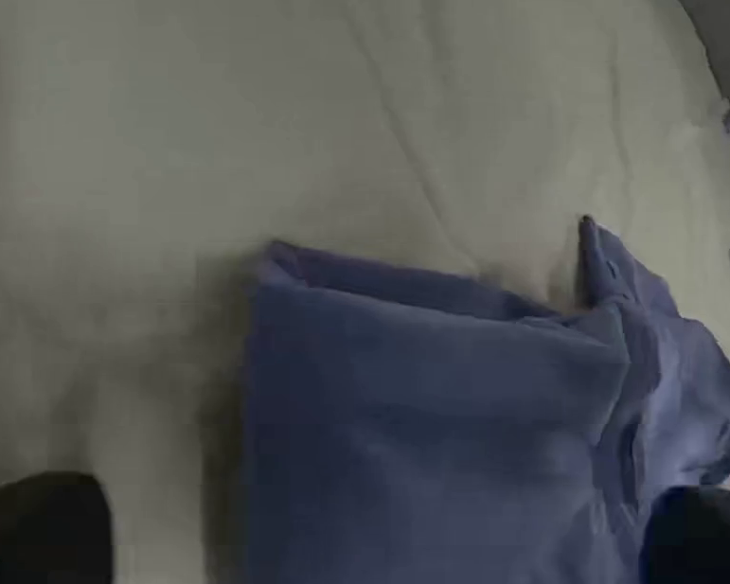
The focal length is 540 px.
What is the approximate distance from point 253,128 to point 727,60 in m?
1.191

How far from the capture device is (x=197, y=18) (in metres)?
0.146

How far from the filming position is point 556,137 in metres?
0.309

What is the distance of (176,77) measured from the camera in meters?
0.138

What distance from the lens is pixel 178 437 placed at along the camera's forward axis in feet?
0.399

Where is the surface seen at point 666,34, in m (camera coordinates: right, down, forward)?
(0.528, -0.443, 0.769)

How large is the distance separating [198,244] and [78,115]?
45 millimetres

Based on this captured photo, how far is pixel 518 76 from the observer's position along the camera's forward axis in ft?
0.957

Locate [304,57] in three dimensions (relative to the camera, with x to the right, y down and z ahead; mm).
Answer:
(-22, -81, 174)

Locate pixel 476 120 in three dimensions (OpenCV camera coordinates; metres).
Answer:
(0.054, -0.082, 0.245)

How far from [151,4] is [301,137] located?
0.208 ft

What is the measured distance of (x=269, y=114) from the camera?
0.159 meters

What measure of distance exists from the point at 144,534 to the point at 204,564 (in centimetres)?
1.7

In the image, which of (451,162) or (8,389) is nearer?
(8,389)

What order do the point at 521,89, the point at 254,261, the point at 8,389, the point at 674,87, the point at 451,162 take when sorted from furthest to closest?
the point at 674,87
the point at 521,89
the point at 451,162
the point at 254,261
the point at 8,389

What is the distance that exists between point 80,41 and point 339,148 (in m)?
0.090

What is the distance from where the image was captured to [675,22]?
0.872 m

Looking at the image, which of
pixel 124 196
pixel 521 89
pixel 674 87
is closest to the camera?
pixel 124 196

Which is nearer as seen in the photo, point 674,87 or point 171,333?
point 171,333

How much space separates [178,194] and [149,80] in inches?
1.32

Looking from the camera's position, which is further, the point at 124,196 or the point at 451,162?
the point at 451,162

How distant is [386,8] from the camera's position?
21.5cm

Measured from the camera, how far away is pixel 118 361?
11.5 centimetres
